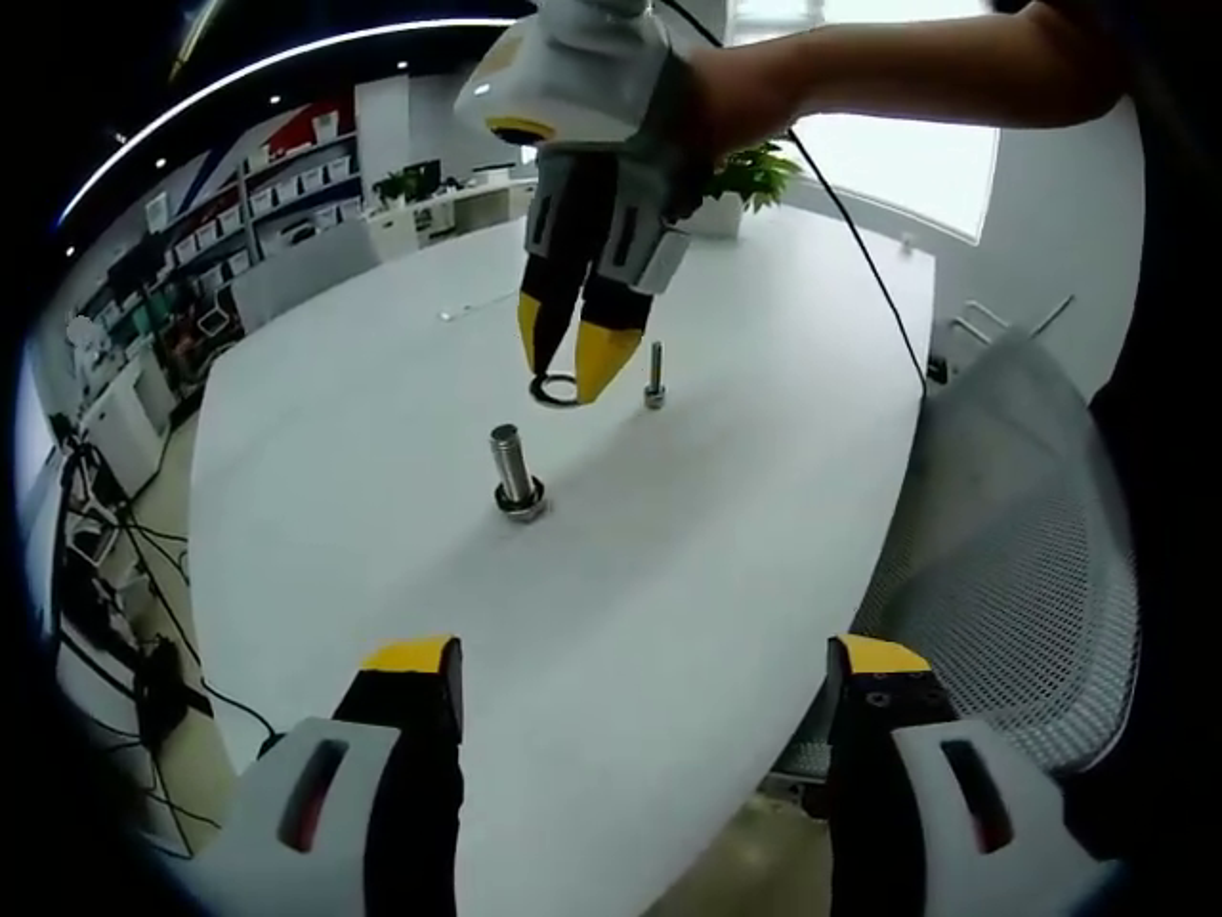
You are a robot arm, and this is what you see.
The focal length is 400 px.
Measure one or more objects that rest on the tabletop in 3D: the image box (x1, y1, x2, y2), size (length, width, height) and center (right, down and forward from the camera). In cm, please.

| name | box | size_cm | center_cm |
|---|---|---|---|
| silver metal bolt | [491, 424, 546, 522] | [3.0, 1.9, 6.7] | [-6.2, 1.4, 25.1] |

